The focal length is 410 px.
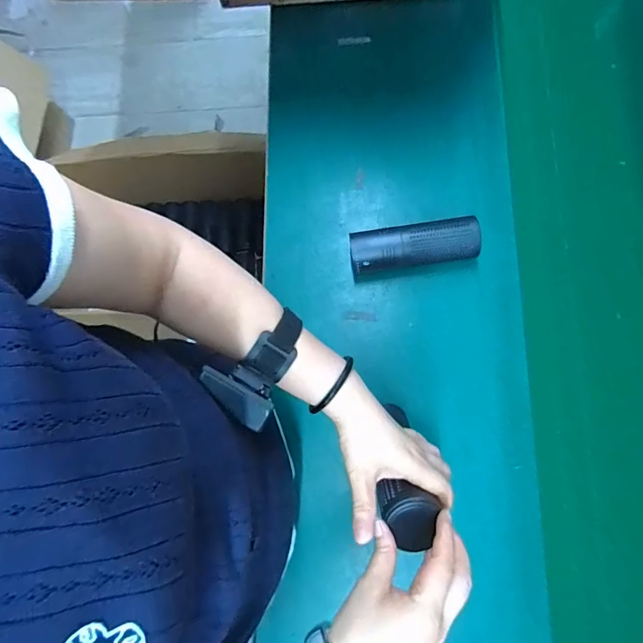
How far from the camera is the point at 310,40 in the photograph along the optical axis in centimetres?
62.7

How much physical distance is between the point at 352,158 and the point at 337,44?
0.639 feet

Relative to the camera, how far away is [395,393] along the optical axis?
0.533 metres

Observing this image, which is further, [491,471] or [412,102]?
[412,102]

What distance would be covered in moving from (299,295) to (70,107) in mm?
1476

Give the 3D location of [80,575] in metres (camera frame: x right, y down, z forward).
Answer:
(-0.090, 0.095, 0.158)

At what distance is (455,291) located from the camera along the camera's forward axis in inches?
21.67

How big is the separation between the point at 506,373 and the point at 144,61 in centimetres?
172.6

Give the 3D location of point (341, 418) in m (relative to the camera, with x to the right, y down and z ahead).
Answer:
(0.018, 0.085, 0.359)

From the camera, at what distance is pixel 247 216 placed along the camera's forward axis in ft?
3.984

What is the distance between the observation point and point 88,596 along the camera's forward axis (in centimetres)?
16.1

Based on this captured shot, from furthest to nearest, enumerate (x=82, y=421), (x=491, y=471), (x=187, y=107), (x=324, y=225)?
1. (x=187, y=107)
2. (x=324, y=225)
3. (x=491, y=471)
4. (x=82, y=421)

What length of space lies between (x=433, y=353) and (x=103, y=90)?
5.534ft

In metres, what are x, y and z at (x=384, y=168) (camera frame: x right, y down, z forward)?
(0.094, -0.226, 0.596)

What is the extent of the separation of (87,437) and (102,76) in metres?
1.858

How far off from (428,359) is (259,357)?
279 mm

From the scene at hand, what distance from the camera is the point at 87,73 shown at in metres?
1.562

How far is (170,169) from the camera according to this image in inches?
42.13

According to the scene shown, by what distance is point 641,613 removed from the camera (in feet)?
2.019

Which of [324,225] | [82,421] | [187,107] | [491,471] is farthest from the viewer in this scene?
[187,107]

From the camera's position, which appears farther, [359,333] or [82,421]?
[359,333]

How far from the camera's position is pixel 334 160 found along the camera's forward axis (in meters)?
0.598

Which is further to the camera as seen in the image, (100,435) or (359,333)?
(359,333)
